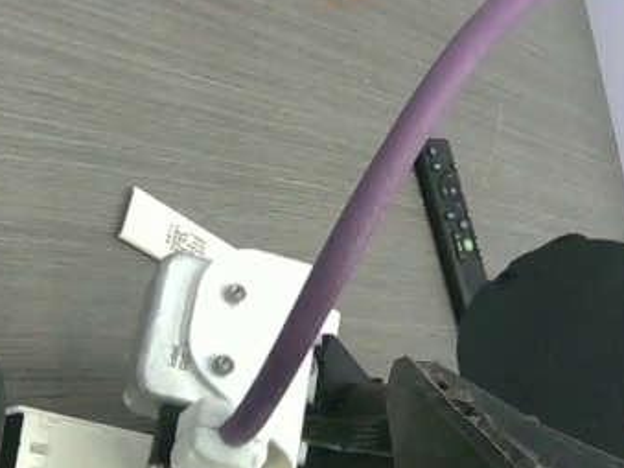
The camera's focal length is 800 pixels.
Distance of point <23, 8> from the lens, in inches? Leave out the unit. 15
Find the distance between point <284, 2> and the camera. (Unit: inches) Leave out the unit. 21
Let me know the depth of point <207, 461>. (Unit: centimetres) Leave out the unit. 20
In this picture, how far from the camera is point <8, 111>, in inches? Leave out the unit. 14
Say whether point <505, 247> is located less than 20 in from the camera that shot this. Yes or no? No.
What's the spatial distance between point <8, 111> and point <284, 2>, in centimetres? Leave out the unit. 23
